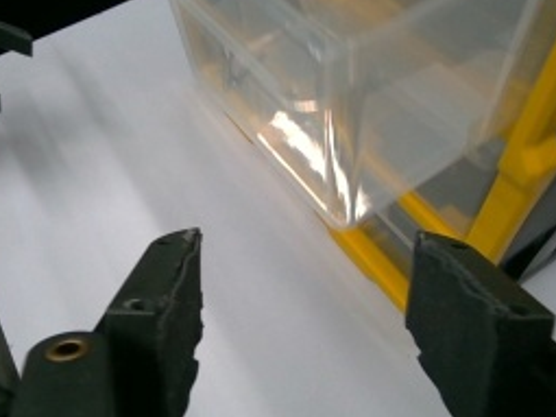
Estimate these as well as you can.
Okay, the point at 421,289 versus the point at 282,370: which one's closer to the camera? The point at 421,289
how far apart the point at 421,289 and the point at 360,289 29.1 cm
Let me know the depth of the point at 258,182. 45.7 cm
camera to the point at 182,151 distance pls 48.9 cm
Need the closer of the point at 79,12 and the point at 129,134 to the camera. The point at 129,134
